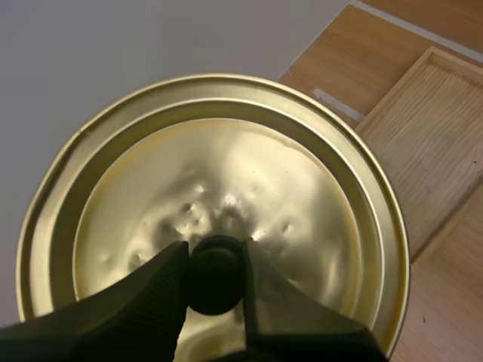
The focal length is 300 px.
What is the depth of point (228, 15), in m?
0.308
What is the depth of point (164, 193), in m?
0.140
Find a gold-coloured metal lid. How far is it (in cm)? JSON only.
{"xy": [195, 157], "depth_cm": 14.1}
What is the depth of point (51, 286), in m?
0.128
